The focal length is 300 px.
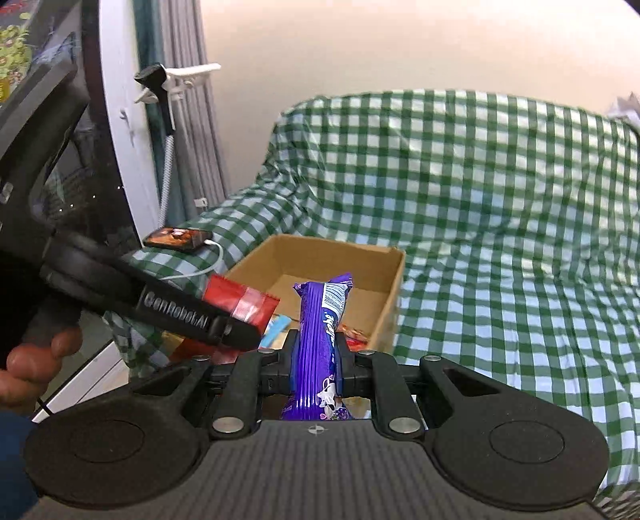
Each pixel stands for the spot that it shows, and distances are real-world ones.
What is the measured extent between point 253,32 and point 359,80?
18.96 inches

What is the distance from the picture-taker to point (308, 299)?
6.03 inches

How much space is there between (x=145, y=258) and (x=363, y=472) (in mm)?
601

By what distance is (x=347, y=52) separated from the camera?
2.591 ft

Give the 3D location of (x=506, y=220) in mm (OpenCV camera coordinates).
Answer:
(502, -125, 673)

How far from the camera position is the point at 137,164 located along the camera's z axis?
3.520 ft

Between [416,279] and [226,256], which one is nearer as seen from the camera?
[226,256]

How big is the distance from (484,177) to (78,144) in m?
1.641

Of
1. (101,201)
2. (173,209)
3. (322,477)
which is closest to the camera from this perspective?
(322,477)

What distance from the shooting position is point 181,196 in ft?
3.364

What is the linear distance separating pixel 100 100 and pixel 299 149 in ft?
3.006

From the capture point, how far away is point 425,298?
1.988ft

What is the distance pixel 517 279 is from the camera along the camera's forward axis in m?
0.600

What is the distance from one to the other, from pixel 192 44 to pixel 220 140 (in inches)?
18.43

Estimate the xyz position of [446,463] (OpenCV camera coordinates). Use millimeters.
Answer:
(24, 36, 42)

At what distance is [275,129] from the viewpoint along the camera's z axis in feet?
2.988

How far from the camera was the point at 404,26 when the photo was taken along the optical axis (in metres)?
0.671

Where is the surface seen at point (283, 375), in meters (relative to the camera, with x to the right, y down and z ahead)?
(-0.011, 0.035, 0.093)

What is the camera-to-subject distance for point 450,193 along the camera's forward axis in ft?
2.378

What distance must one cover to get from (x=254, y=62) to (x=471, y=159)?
85.7 cm

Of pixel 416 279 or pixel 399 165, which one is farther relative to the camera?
pixel 399 165

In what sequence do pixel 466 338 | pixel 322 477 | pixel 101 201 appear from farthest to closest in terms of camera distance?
pixel 101 201 > pixel 466 338 > pixel 322 477

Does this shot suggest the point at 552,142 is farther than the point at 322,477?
Yes
